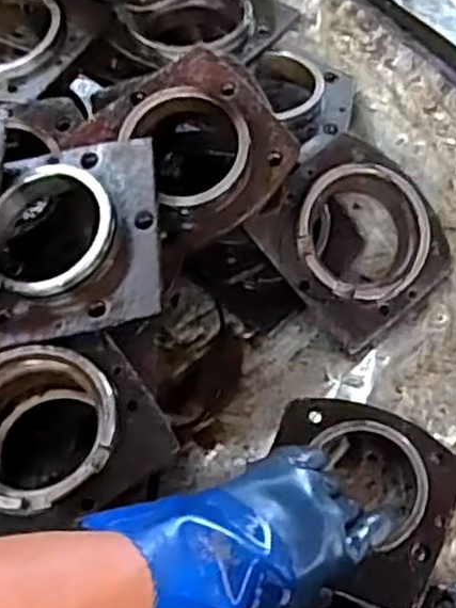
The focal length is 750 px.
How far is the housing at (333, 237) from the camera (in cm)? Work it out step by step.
Opposite edges: (299, 163), (415, 312)
Actual span ≈ 16.4 cm
Span in pixels = √((415 - 299)² + (312 - 163)²) = 189 px
Distance = focal length · actual span / span in pixels = 750 · 16.4 / 189 = 65.1 cm
